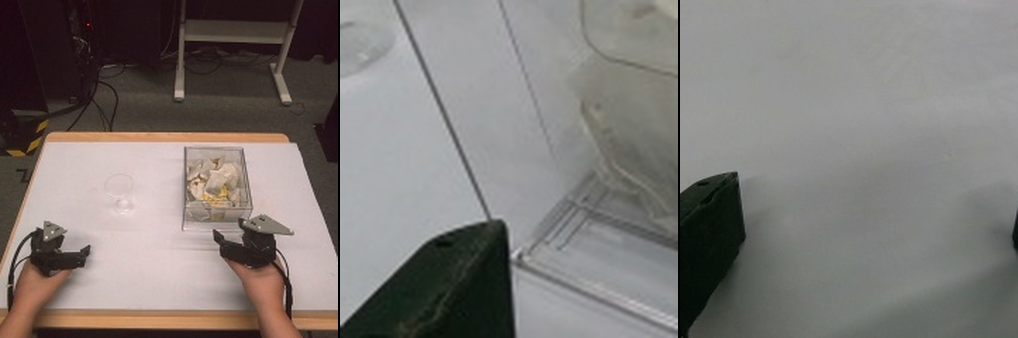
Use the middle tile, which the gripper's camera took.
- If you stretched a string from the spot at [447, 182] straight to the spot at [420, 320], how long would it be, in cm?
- Best guess: 18.3 centimeters.
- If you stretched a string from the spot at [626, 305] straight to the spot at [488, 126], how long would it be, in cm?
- Best guess: 6.4 centimeters.
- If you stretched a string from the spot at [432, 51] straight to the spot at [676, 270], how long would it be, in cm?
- Best guess: 9.2 centimeters.
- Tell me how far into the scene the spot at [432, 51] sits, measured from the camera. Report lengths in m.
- Around 0.167 meters.
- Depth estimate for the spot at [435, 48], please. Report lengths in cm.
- Maybe 16.6 centimeters.
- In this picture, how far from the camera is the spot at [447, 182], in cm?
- The camera is 25.8 centimeters from the spot at [447, 182].
